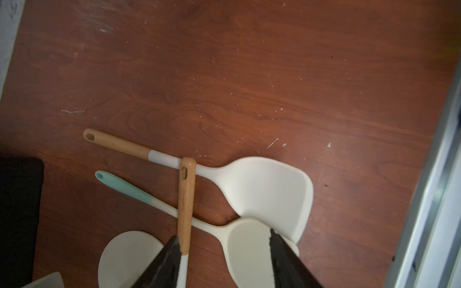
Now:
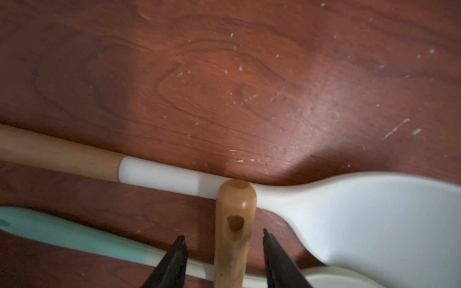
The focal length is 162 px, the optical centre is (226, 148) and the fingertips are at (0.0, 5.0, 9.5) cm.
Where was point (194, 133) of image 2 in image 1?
[181, 142]
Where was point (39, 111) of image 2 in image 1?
[126, 132]
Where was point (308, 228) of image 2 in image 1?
[229, 191]
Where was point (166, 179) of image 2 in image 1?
[166, 160]
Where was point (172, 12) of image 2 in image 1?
[177, 97]
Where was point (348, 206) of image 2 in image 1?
[246, 177]
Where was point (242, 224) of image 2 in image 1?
[187, 171]
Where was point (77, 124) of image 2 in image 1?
[138, 137]
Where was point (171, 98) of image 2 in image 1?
[173, 128]
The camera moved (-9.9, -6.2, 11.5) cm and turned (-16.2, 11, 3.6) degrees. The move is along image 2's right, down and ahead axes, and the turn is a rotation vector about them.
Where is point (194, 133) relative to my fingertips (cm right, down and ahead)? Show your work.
Match in image 1: (181, 142)
Lens distortion: small
Corrected for the turn = (181, 142) rotated by (16.2, -11, -3.6) degrees = (140, 96)
Parallax in x = 140 - 194 = -54 px
Pixels from centre = 140 - 226 = -86 px
Depth = (focal length * move right - pixels from centre * move ahead) / parallax = (162 * (-9.9) - (-86) * 11.5) / (-54) = (-1603.8 - (-989)) / (-54) = -614.8 / (-54) = 11.4 cm
Right of the camera = (x - centre x) * depth / focal length = (194 - 226) * 11.4 / 162 = -2.3 cm
Down from the camera = (y - centre y) * depth / focal length = (133 - 148) * 11.4 / 162 = -1.1 cm
From the fingertips = (right, down, depth) - fingertips = (-2.3, -1.1, 11.4) - (0.0, 5.0, 9.5) = (-2.3, -6.1, 1.9) cm
Would closing now pinch that exact spot? no
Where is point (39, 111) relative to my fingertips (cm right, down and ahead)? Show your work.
Match in image 1: (126, 132)
Lens distortion: small, but non-square pixels can throw off triangulation
Depth ~ 10.6 cm
Right of the camera = (x - centre x) * depth / focal length = (39 - 226) * 10.6 / 162 = -12.2 cm
Down from the camera = (y - centre y) * depth / focal length = (111 - 148) * 10.6 / 162 = -2.4 cm
From the fingertips = (right, down, depth) - fingertips = (-12.2, -2.4, 10.6) - (0.0, 5.0, 9.5) = (-12.2, -7.4, 1.1) cm
Would closing now pinch that exact spot? no
